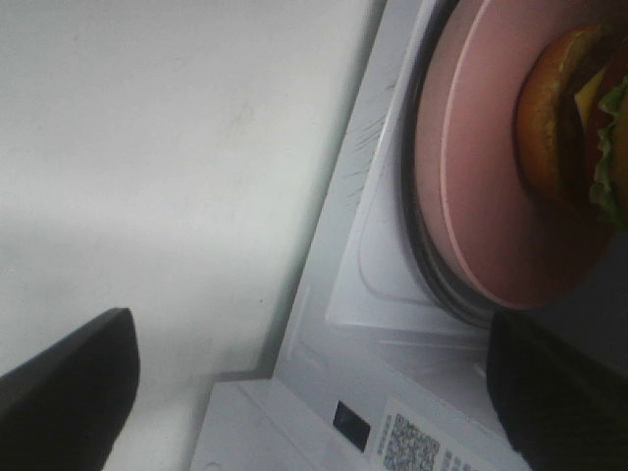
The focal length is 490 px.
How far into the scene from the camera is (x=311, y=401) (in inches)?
7.99

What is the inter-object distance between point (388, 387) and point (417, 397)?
0.51 inches

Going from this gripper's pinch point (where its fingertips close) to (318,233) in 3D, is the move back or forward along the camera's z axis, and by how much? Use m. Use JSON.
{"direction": "forward", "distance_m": 0.112}

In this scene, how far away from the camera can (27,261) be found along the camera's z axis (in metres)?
0.207

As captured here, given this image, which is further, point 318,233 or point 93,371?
point 318,233

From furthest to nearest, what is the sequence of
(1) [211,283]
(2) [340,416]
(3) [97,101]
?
(1) [211,283], (3) [97,101], (2) [340,416]

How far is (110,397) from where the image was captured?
0.104 m

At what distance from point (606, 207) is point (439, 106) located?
0.114 meters

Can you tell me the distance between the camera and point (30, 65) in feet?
0.639

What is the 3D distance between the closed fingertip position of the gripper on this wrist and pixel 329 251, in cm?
10.2

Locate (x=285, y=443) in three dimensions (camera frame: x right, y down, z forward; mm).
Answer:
(-12, 96, 209)

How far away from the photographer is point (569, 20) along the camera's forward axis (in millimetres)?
297

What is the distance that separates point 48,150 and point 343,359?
14.8cm

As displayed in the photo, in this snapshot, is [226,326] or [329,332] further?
[226,326]

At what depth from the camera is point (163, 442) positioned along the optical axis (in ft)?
0.851

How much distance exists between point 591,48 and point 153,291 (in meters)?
0.270

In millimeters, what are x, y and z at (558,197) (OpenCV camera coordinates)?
(144, -11, 292)

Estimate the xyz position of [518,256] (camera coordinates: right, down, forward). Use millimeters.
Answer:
(126, 25, 303)

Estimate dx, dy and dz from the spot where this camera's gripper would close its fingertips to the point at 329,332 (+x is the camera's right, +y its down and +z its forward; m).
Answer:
(0.006, 0.017, 0.085)

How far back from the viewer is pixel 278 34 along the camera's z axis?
25.4 centimetres

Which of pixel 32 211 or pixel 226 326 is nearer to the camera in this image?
pixel 32 211

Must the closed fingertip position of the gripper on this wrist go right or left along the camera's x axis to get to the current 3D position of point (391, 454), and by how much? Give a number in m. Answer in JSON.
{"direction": "right", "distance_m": 0.026}

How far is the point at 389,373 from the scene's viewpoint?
0.579 feet

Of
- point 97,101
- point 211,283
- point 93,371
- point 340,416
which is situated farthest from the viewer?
point 211,283

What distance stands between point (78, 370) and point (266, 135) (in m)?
0.185

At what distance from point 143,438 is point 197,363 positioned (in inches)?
1.72

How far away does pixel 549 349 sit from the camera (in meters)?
0.098
